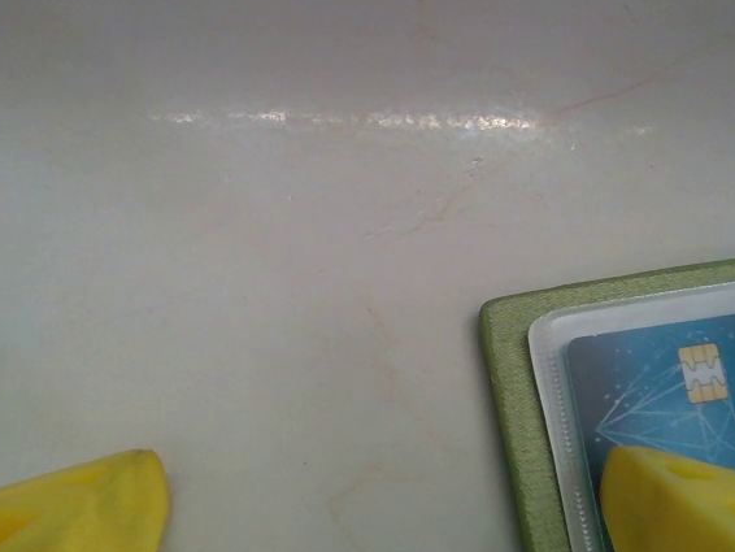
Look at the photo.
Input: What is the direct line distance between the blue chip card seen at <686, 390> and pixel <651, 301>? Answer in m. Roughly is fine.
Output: About 0.02 m.
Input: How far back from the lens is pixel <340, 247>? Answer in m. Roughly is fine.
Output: About 0.11 m.
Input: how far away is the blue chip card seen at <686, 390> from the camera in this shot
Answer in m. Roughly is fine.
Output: About 0.10 m.
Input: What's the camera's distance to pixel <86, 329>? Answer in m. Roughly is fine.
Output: About 0.10 m.
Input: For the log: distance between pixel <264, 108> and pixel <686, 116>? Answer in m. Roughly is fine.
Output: About 0.10 m.
